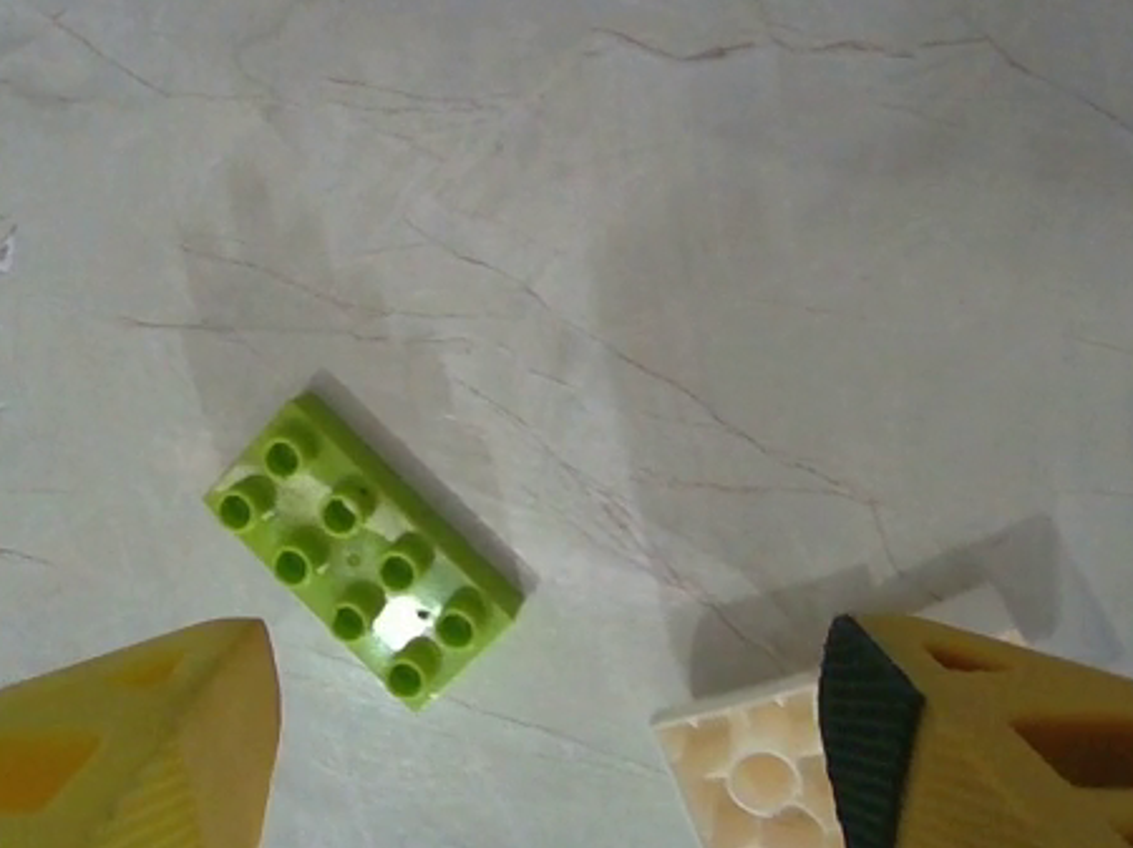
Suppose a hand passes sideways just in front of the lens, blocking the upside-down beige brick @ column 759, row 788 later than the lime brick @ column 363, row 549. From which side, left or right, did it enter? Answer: Left
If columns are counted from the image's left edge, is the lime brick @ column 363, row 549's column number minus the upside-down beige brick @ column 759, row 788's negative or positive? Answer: Negative
